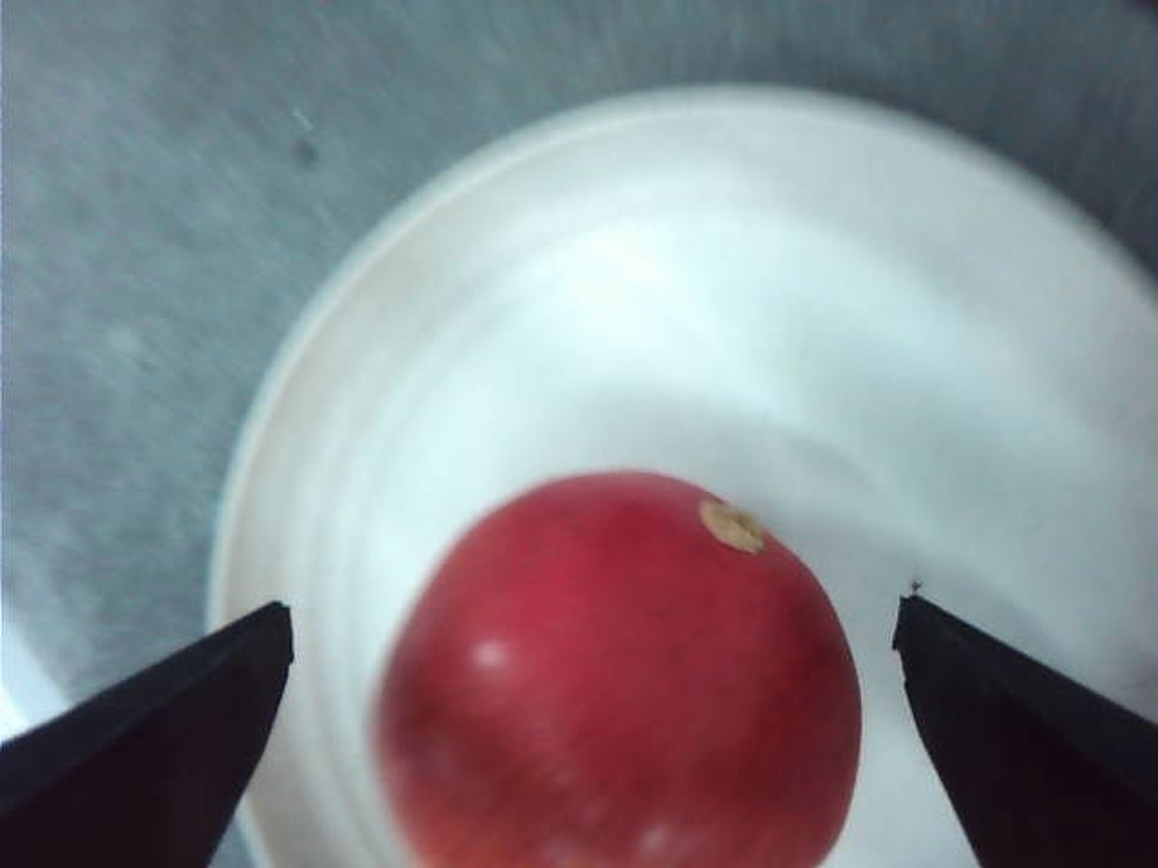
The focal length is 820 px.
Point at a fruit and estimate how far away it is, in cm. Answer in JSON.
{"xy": [621, 688], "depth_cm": 10.6}
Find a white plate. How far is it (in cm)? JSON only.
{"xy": [789, 299], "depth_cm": 17.1}
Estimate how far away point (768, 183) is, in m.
0.165
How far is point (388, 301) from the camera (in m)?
0.181
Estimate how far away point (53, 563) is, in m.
0.228
